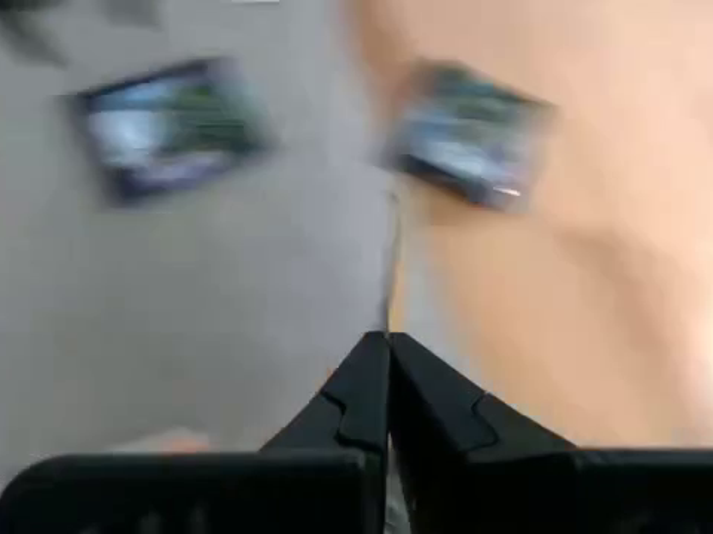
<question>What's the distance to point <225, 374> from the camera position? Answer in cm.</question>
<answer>20</answer>
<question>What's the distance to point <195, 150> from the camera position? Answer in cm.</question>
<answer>23</answer>
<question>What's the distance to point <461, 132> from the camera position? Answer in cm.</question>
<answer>26</answer>
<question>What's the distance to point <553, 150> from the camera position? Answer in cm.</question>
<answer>27</answer>
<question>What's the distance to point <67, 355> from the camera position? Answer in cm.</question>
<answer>19</answer>
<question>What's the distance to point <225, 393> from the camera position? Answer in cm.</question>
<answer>20</answer>
